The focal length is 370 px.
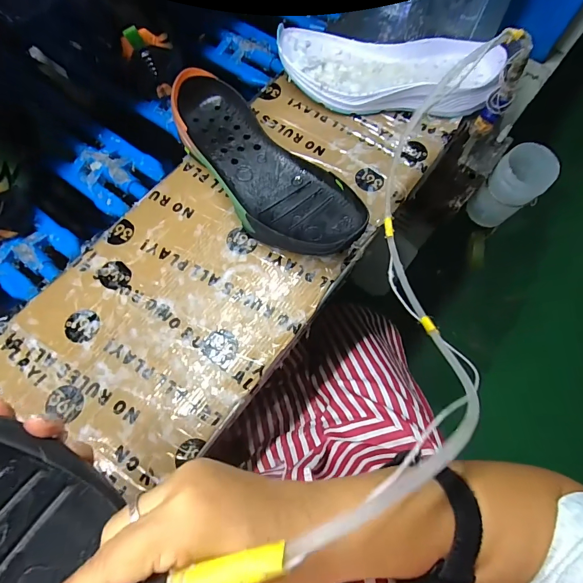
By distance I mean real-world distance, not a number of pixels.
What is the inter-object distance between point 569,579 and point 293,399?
0.384m

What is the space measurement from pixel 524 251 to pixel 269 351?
1.450m

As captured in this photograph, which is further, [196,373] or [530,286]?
[530,286]

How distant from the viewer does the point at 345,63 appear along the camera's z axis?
1.555 feet

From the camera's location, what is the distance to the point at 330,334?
0.623 meters

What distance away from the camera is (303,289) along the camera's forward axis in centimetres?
38.7

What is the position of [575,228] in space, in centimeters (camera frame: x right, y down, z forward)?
(109.1, -24.1, 141.6)

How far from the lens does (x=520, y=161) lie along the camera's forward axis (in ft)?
1.788

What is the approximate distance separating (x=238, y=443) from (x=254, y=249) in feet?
0.909

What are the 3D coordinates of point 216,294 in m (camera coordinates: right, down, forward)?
(-0.079, 0.003, 0.386)

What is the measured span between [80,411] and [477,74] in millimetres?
582

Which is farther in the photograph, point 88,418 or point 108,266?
point 108,266

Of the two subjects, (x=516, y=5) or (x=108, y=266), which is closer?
(x=108, y=266)

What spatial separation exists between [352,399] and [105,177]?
430 mm

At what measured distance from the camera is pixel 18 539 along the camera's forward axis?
19.6 centimetres

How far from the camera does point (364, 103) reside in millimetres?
451

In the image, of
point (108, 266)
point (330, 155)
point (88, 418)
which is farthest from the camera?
point (330, 155)

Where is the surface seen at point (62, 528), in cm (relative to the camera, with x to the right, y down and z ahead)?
(-12.5, 13.0, 20.2)

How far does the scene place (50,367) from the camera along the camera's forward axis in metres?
0.358

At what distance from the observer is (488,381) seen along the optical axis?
5.075 feet

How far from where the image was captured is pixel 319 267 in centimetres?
39.7

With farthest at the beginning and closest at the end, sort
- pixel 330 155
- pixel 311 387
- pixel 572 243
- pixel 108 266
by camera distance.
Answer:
pixel 572 243
pixel 311 387
pixel 330 155
pixel 108 266

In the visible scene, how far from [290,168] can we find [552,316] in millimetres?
1398
